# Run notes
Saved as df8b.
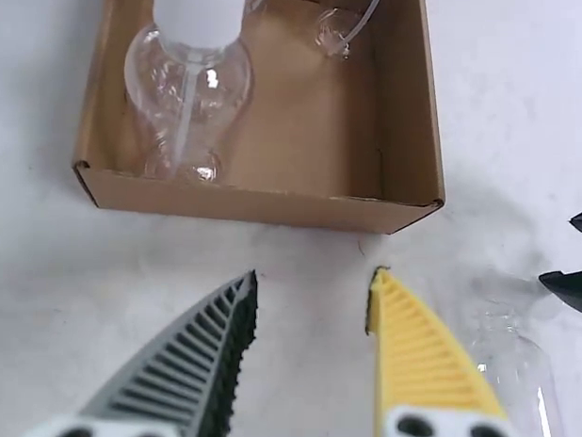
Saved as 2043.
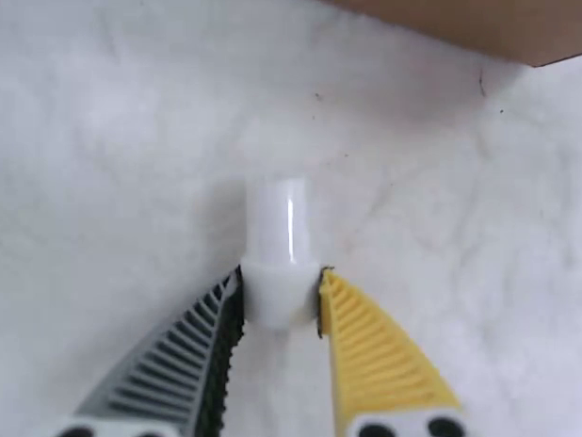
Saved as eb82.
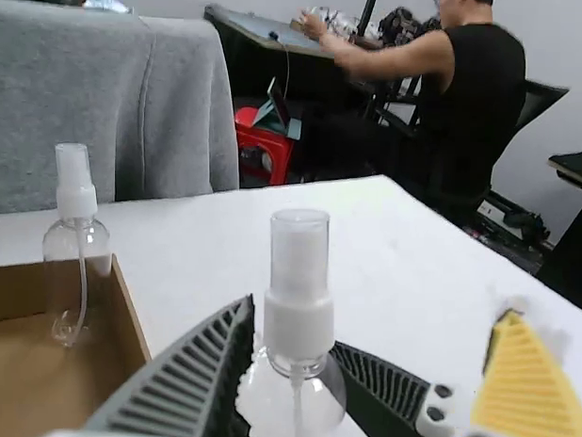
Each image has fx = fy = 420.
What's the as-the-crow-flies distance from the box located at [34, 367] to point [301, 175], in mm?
~2017 mm

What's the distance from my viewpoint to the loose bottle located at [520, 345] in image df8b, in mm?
The depth is 265 mm.

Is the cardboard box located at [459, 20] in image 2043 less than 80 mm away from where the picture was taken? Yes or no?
No.

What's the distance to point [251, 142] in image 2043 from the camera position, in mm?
Looks like 152 mm.

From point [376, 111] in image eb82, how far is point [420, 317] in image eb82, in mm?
Around 1745 mm, point to point.

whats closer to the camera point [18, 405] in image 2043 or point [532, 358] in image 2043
That would be point [18, 405] in image 2043.

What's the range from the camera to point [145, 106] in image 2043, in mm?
I'd say 143 mm.

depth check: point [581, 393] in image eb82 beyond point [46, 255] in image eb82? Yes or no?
Yes.

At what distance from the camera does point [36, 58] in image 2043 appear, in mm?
135 mm.

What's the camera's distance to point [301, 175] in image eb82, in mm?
It's 2274 mm away.

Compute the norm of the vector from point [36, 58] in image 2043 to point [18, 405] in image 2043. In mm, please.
It comes to 107 mm.

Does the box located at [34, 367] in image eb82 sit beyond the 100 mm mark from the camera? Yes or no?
Yes.

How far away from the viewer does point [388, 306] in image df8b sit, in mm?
It's 116 mm away.

